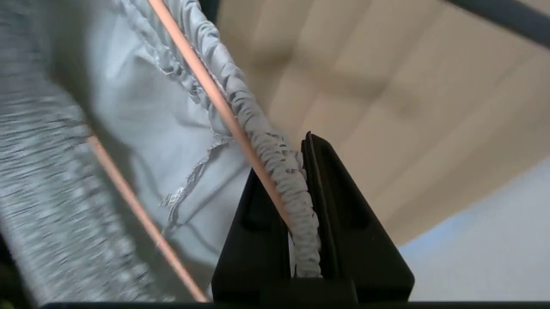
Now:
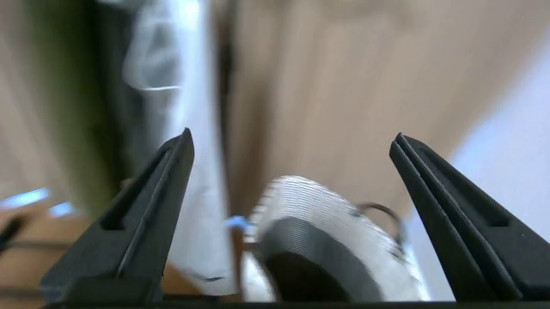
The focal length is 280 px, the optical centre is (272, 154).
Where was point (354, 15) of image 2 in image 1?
[343, 100]
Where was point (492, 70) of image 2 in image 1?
[471, 169]
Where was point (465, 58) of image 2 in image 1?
[448, 153]
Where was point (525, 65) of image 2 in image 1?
[504, 176]
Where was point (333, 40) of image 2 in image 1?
[314, 119]
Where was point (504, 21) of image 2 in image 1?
[496, 133]
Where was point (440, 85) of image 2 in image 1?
[417, 168]
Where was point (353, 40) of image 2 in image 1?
[337, 122]
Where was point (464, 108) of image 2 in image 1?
[435, 192]
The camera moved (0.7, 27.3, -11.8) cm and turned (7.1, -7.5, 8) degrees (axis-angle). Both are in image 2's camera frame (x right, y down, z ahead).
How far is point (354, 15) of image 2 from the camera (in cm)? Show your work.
In image 1: (343, 100)
Lens distortion: small
With the camera's turn undone = (343, 100) rotated by (-7.1, 7.5, -8) degrees = (376, 122)
Disparity in y = 122 - 15 = 107 px
Pixels from centre = 122 - 154 = -32 px
Depth = (focal length * move down - pixels from centre * move ahead) / disparity = (280 * 27.3 - (-32) * (-11.8)) / 107 = (7644 - 377.6) / 107 = 7266.4 / 107 = 67.9 cm
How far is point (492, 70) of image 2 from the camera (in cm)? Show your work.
In image 1: (471, 169)
Lens distortion: small
With the camera's turn undone = (471, 169) rotated by (-7.1, 7.5, -8) degrees = (537, 174)
Disparity in y = 174 - 70 = 104 px
Pixels from centre = 174 - 154 = 20 px
Depth = (focal length * move down - pixels from centre * move ahead) / disparity = (280 * 27.3 - 20 * (-11.8)) / 104 = (7644 - (-236)) / 104 = 7880 / 104 = 75.8 cm
